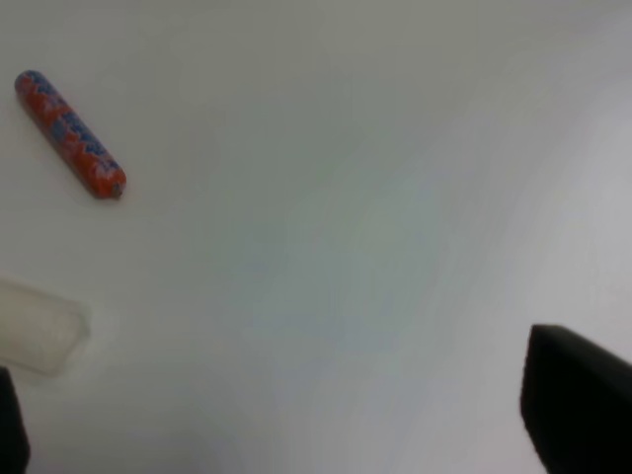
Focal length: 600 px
The range from the camera to the spot at pixel 181,398 is 390 mm.
The estimated distance from the spot at pixel 124,411 to the spot at pixel 181,398 is 35 mm.
The z-distance from the camera to the spot at pixel 255,374 is 399 mm.
Between the spot at pixel 507,257 and the spot at pixel 124,411, the one lying at greater depth is the spot at pixel 507,257.
The spot at pixel 246,349 appears at a camera distance of 409 mm.
The picture puts the spot at pixel 343,369 at a depth of 401 mm.
